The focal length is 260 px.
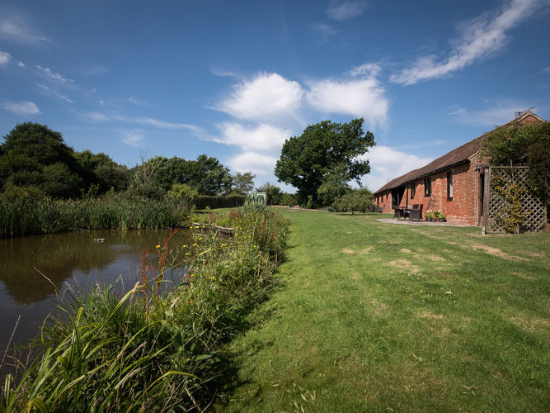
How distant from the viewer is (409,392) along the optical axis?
1930mm

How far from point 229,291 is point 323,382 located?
2.37 meters

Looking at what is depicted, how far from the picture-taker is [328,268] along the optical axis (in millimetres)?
5057

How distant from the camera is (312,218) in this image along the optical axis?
17.0 metres

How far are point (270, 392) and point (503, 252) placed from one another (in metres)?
5.73

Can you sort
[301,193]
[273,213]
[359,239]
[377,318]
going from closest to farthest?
[377,318] → [359,239] → [273,213] → [301,193]

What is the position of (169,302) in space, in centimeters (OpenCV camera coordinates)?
(-123, 113, 311)

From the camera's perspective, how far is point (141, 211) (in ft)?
51.3

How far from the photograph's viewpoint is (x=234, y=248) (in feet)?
18.8

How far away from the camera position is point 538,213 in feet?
26.8

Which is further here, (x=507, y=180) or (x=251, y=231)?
(x=507, y=180)

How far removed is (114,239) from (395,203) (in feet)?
79.6

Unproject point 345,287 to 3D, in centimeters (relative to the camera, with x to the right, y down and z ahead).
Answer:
(111, 125, 401)

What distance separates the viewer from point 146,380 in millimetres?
2218

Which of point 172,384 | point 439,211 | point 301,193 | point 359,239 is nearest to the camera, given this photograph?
point 172,384

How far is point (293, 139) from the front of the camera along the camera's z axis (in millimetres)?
41887

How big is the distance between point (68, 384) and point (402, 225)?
12.1m

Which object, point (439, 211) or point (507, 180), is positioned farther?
point (439, 211)

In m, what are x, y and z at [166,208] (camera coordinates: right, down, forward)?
(-6.80, 0.13, 16.62)

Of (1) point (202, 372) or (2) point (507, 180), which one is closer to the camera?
(1) point (202, 372)

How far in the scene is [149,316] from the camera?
2633 millimetres

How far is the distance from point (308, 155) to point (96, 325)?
121 feet

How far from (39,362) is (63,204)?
50.9 feet
